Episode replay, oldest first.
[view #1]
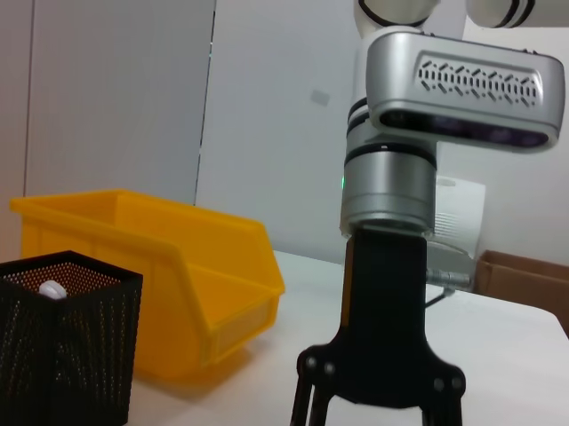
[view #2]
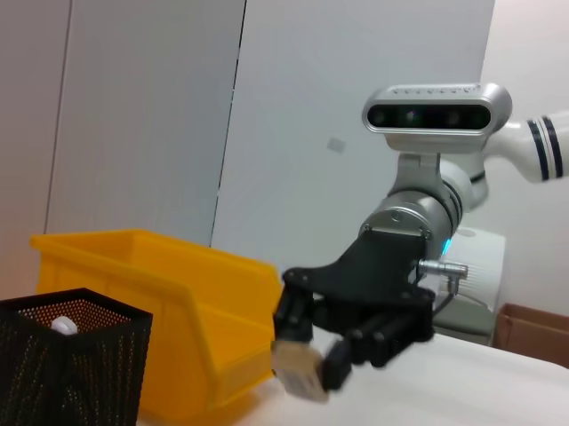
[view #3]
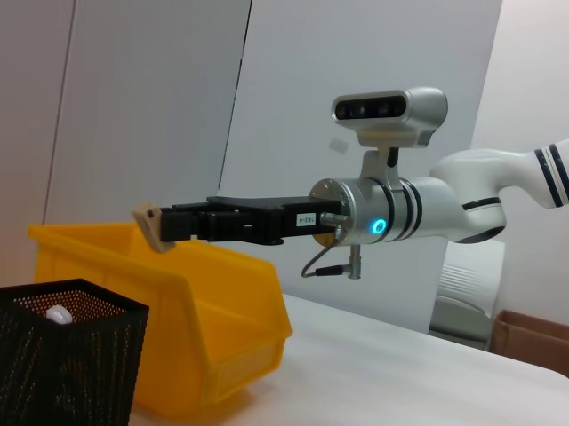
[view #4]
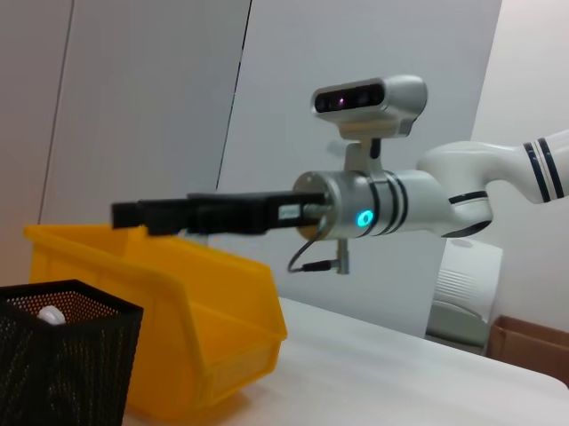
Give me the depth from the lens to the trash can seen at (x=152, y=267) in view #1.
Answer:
The depth is 42.8 cm.
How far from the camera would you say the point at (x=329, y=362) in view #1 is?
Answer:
About 24.1 cm from the camera.
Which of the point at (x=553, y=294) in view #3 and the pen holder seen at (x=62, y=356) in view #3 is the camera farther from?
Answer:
Probably the point at (x=553, y=294) in view #3.
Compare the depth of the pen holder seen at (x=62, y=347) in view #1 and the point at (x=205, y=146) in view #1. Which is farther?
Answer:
The point at (x=205, y=146) in view #1, by depth.
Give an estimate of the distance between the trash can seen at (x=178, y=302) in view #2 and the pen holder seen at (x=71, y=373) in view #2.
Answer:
About 11.7 cm.
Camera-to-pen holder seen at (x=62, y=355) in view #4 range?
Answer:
Looks like 31.7 cm.
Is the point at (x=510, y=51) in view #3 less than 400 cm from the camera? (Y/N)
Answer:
Y
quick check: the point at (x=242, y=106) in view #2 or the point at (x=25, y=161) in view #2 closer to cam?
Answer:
That would be the point at (x=25, y=161) in view #2.
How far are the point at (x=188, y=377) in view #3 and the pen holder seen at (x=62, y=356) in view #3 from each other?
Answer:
My estimate is 12.7 cm.
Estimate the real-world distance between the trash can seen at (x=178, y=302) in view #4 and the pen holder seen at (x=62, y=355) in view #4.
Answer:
About 11.2 cm.
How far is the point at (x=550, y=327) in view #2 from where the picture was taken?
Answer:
Its depth is about 255.9 cm.
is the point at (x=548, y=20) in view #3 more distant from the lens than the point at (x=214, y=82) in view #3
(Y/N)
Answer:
Y
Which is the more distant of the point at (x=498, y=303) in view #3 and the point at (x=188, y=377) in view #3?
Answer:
The point at (x=498, y=303) in view #3 lies farther out.
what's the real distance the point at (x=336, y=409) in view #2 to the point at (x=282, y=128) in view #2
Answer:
About 54.3 cm apart.
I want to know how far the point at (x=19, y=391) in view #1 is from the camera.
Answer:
Its depth is about 32.8 cm.
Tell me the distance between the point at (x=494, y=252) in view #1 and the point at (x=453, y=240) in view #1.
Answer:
I get 22.7 cm.
